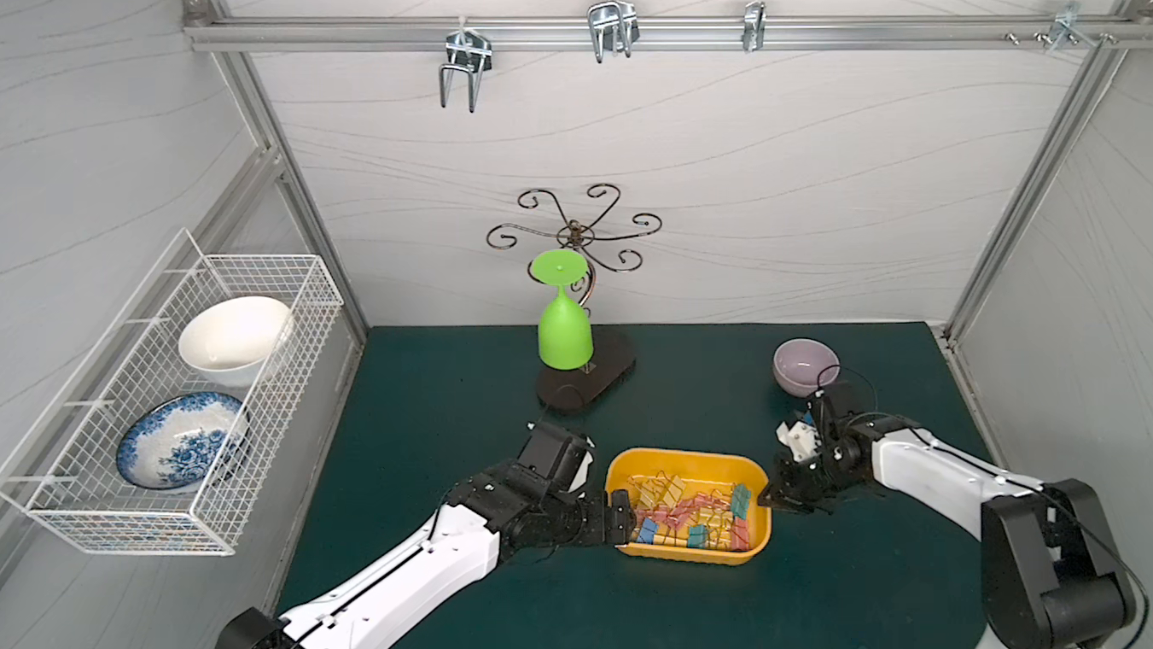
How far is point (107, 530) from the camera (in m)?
0.568
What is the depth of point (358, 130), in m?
0.951
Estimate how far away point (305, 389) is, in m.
0.732
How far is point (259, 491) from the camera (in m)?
0.638
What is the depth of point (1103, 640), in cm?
50.9
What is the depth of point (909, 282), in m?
1.190
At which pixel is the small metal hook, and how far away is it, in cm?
(753, 38), 80.0 cm
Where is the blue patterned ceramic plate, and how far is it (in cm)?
(192, 439), 66.6 cm
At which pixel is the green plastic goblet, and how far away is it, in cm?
(566, 327), 91.4 cm
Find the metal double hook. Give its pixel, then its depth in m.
(468, 53), 0.802 m
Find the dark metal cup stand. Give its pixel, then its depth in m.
(614, 358), 1.183 m
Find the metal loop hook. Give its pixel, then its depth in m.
(614, 26), 0.783 m
